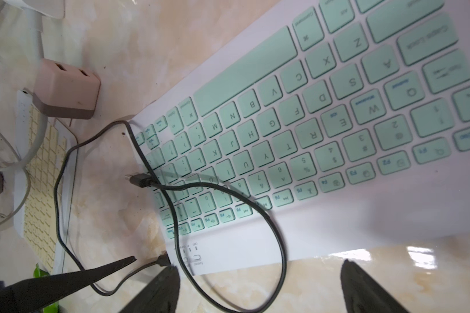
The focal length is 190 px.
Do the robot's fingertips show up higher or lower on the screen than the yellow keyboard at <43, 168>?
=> lower
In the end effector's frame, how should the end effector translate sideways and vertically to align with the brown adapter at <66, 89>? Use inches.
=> left 7.4, up 2.6
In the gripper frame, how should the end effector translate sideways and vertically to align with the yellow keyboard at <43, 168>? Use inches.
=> left 12.5, down 1.6
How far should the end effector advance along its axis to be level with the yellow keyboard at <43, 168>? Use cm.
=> 18.6
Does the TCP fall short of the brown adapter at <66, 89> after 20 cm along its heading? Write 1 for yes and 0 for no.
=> 0
